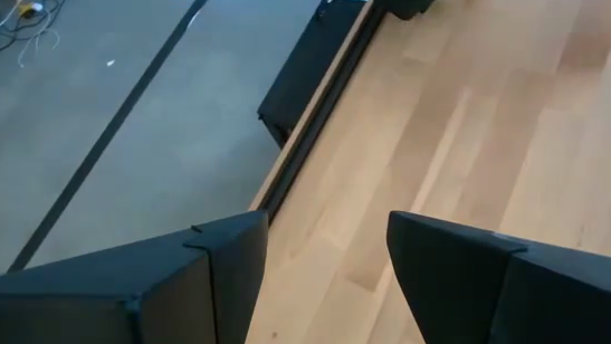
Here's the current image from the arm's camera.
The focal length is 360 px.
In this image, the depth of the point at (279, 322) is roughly 0.4 meters.
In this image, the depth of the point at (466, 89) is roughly 0.5 meters.
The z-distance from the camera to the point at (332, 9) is 1.1 meters.
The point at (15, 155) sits 1.8 meters from the camera.
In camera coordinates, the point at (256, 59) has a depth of 1.7 meters.
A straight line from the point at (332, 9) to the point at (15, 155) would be 1.8 meters long.
